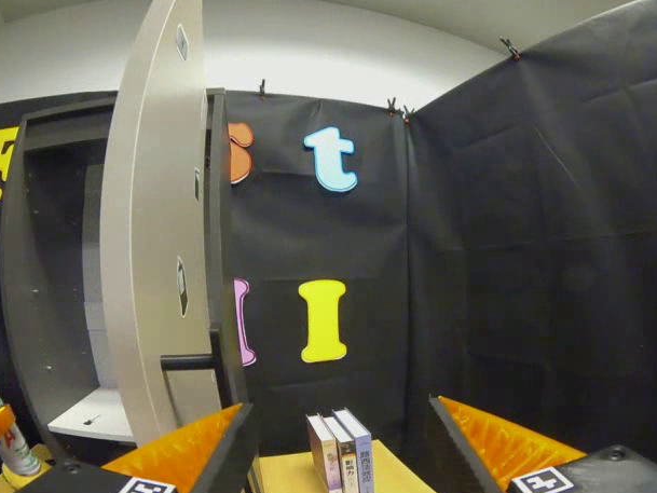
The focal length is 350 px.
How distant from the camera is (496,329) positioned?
2.472 feet

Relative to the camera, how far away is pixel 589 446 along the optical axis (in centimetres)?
44.0

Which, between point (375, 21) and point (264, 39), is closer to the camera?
point (264, 39)

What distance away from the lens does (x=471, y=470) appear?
7.4 cm

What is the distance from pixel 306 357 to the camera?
37.80 inches

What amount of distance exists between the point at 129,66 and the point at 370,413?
1134mm

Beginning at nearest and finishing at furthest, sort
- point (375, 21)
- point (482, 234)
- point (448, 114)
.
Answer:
point (482, 234), point (448, 114), point (375, 21)

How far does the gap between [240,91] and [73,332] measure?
94.7cm

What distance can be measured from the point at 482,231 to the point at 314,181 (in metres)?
0.520

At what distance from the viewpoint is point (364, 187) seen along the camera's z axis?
1.084 metres

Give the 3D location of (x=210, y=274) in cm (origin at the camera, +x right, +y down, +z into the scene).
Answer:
(-15.7, 4.2, 44.0)

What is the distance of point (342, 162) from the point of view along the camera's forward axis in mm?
1075

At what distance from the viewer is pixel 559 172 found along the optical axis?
62.5cm

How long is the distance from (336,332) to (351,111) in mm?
844

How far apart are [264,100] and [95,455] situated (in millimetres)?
1213

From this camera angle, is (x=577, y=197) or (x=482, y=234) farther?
(x=482, y=234)

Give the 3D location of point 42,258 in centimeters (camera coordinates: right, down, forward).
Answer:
(-55.1, 2.4, 49.7)

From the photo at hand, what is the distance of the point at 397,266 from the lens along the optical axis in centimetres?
107.4

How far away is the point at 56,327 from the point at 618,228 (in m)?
1.128

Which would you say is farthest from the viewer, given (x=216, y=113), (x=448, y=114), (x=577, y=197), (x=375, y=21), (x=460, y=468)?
(x=375, y=21)

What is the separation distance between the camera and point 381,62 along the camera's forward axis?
1.378m

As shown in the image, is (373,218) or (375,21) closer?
(373,218)

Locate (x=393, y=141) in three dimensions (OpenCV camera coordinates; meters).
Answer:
(0.228, -0.420, 1.154)
